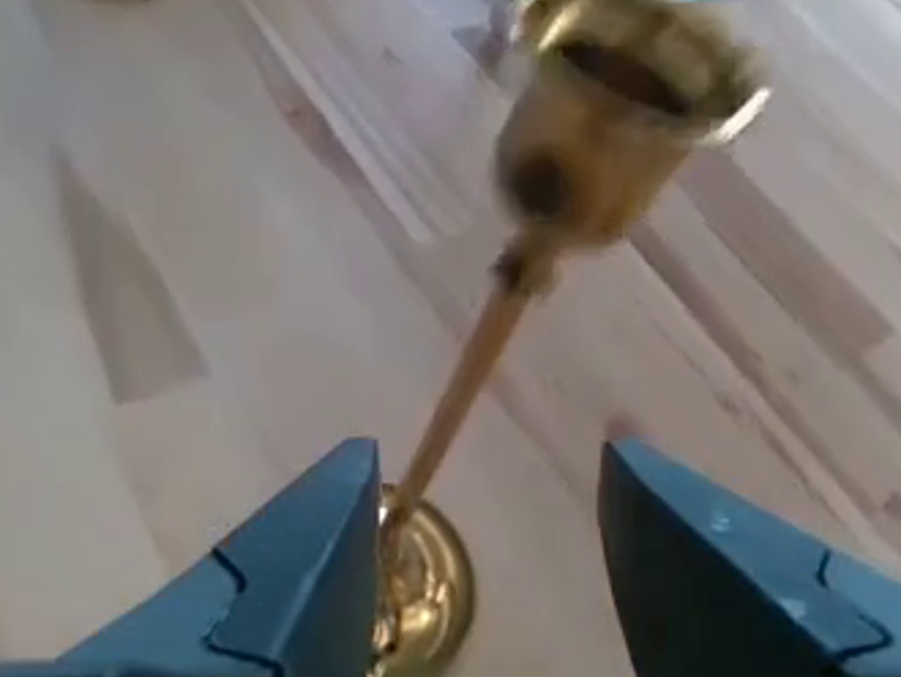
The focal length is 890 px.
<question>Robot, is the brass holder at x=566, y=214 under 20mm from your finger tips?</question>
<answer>No.</answer>
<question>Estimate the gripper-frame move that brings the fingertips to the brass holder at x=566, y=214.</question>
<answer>Right 9mm, then up 28mm, then forward 19mm.</answer>
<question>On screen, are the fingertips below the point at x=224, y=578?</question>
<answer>No.</answer>
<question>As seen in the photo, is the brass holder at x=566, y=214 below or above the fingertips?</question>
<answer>Above.</answer>
